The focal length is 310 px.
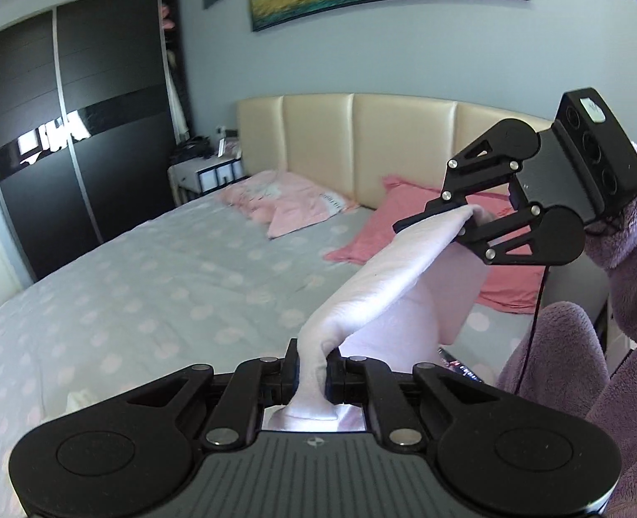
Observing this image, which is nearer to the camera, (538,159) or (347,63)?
(538,159)

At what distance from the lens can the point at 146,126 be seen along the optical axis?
2082mm

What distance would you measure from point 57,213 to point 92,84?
3.352 feet

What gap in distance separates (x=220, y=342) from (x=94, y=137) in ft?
6.900

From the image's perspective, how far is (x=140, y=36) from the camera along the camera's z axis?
1705 mm

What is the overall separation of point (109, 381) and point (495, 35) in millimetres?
1634

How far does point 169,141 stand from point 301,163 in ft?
4.674

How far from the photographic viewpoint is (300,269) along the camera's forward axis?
3.477 feet

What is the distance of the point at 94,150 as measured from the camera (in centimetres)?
182.4

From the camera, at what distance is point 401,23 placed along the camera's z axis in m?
0.963

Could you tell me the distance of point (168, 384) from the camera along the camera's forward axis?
82mm

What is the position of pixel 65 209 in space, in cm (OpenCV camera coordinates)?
(-193.3, -40.2, 179.4)

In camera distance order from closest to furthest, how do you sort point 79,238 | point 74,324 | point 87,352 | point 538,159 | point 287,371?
1. point 287,371
2. point 538,159
3. point 87,352
4. point 74,324
5. point 79,238

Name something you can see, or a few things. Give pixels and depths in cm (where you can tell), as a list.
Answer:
- dark wardrobe (78,138): 169.8 cm
- deeper pink pillow (374,231): 109.3 cm
- bed (154,285): 104.6 cm
- cream padded headboard (355,133): 128.0 cm
- pale pink pillow (287,201): 142.5 cm
- fluffy lilac sleeve (625,247)

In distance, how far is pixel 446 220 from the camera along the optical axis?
188mm

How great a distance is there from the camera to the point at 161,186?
236.7cm

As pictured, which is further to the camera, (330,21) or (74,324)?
(330,21)

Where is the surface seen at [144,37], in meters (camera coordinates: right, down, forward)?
(-1.379, -1.794, 1.733)
